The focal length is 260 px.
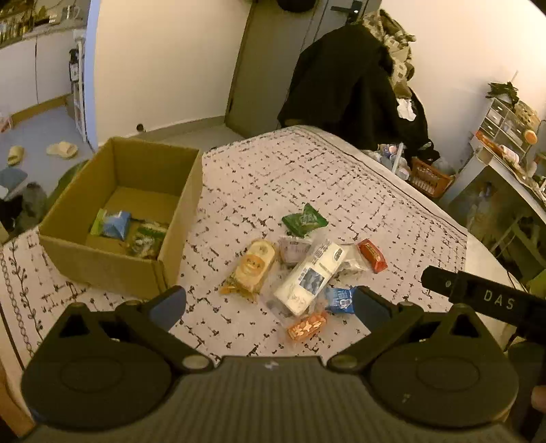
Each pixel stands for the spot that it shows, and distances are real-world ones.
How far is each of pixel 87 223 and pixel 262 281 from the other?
25.8 cm

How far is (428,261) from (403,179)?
366 millimetres

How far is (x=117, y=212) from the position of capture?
0.334 m

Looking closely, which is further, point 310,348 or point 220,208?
point 220,208

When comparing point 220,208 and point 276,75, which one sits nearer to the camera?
point 220,208

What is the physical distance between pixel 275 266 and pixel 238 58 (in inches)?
60.44

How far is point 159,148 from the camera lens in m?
0.329

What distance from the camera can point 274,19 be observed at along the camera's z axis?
42.88 inches

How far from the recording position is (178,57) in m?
1.077

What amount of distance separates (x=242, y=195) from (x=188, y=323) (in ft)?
0.807

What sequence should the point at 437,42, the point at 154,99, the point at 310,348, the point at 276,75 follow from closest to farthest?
1. the point at 310,348
2. the point at 437,42
3. the point at 154,99
4. the point at 276,75

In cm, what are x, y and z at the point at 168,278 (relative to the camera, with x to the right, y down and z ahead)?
(-10.3, 5.1, 23.6)

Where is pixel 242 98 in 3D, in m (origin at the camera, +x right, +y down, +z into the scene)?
(-0.183, -0.834, 1.492)

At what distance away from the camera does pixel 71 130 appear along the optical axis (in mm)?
1200

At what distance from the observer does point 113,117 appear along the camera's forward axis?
1.032 m

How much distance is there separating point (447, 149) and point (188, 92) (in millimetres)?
1388

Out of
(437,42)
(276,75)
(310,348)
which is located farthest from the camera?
(276,75)

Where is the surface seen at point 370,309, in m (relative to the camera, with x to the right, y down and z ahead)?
(0.047, 0.038, 0.109)

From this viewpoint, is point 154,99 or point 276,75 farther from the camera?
point 276,75

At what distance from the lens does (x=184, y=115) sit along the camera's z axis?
1376 mm

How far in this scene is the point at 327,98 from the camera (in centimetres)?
65.0

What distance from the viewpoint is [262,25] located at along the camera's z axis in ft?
3.780

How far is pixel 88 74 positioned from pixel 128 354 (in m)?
1.395
